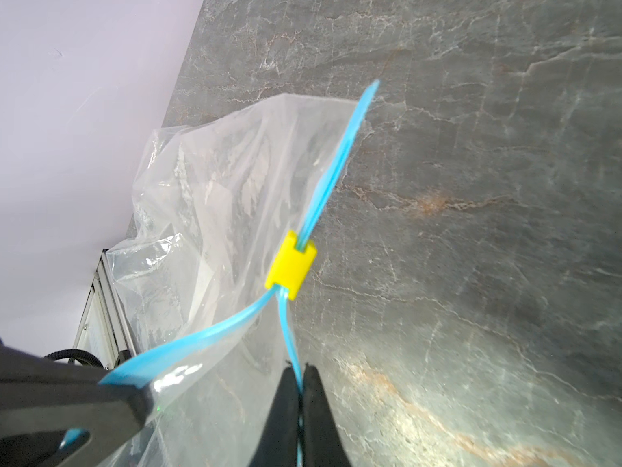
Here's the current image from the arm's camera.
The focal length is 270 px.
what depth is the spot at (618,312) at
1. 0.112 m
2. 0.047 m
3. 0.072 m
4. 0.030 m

1. 0.112 m

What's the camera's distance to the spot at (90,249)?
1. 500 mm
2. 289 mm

1. 500 mm

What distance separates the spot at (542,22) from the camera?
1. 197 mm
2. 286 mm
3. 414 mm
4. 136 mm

4. 136 mm

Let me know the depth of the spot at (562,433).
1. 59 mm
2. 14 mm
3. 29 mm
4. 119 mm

4. 119 mm

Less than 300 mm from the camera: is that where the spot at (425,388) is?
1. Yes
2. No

1. Yes

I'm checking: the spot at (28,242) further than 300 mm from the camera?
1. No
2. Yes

2. Yes

